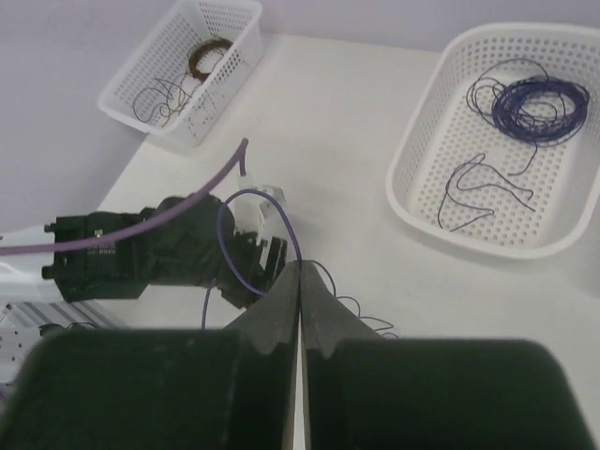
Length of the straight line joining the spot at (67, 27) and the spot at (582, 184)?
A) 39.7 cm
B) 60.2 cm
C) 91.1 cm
C
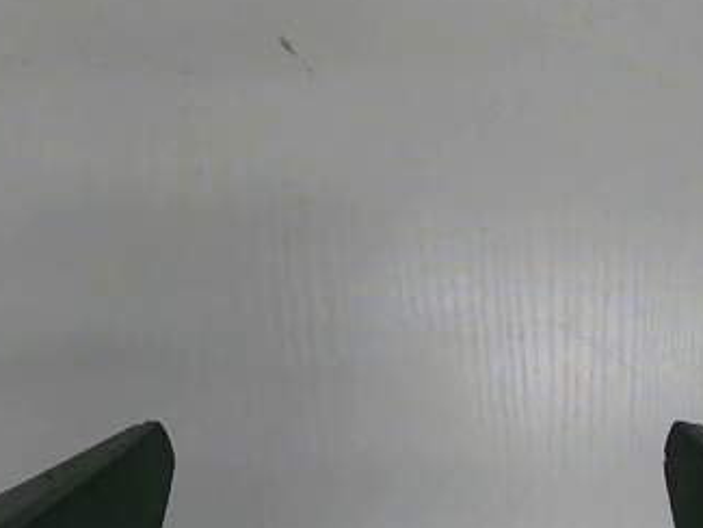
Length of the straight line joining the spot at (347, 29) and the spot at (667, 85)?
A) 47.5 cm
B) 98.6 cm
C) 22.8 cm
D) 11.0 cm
D
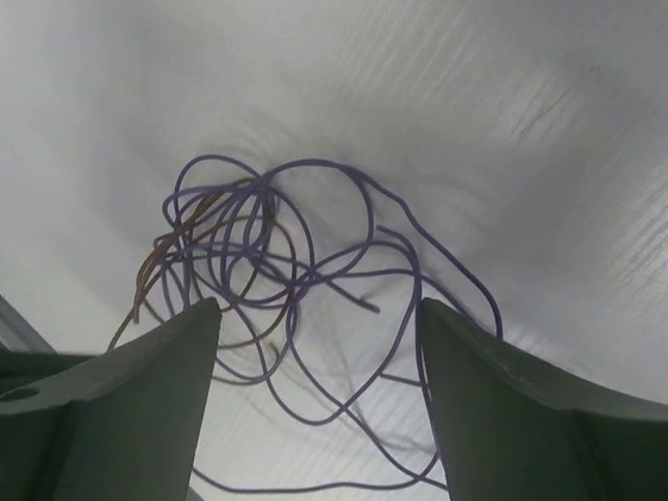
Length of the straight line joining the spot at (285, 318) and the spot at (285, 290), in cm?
1.3 cm.
